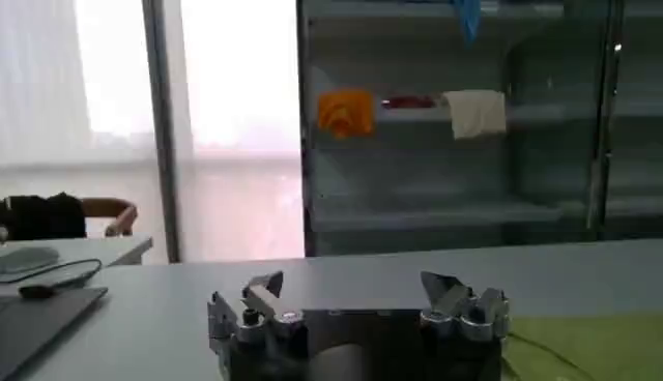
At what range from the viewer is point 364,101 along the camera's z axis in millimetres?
1132

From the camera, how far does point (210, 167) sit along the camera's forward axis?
1721mm

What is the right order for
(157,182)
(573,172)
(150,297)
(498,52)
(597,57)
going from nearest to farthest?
(150,297) → (597,57) → (573,172) → (498,52) → (157,182)

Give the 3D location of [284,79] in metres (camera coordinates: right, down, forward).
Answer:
(-0.233, -0.560, 1.652)

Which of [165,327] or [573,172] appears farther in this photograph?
[573,172]

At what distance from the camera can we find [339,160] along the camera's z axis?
1.518 meters

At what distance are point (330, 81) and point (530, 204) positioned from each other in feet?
3.181

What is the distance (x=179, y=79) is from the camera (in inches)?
65.62

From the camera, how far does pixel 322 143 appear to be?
1501 millimetres

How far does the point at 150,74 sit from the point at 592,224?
1.950m

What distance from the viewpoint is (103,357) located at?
1.123 ft

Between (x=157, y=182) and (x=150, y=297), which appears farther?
(x=157, y=182)

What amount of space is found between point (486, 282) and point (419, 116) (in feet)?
2.574

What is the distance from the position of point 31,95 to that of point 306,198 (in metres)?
1.578

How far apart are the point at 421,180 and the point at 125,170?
1463 mm

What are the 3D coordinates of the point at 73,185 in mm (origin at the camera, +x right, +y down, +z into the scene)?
(-1320, -46, 1723)

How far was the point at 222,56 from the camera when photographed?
1.651m

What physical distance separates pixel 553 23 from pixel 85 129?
2109 millimetres

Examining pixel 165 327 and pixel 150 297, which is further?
pixel 150 297

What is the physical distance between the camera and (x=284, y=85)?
165.5cm

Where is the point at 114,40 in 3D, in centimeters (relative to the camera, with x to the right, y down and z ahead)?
(-105.0, -74.2, 163.1)

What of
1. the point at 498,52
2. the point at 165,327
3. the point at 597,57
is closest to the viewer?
the point at 165,327

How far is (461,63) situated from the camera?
5.017 ft
